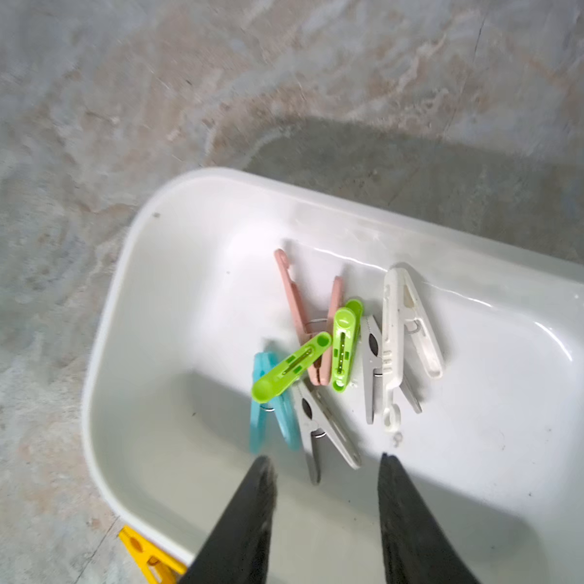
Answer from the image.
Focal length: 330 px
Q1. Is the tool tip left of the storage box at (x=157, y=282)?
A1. No

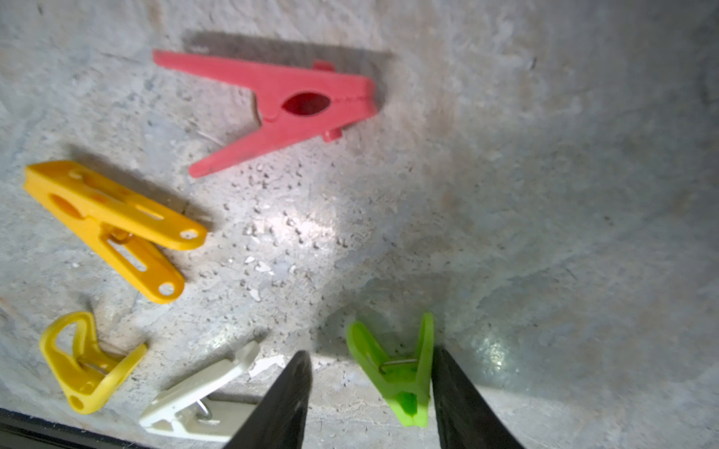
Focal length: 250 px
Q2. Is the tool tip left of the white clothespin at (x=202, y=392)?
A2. No

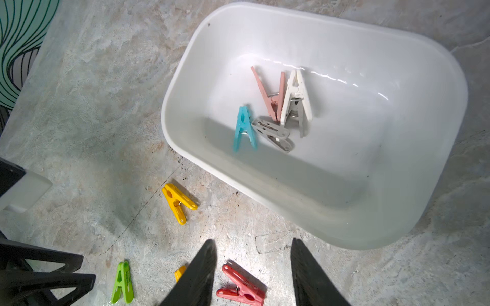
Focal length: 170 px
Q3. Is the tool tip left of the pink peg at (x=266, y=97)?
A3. Yes

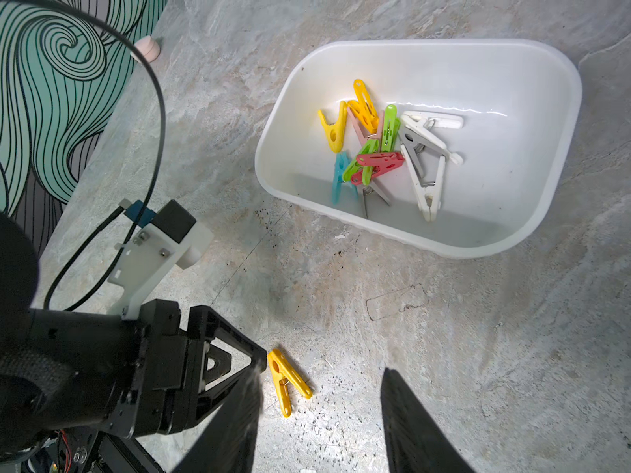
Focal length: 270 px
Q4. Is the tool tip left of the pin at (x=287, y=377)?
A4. No

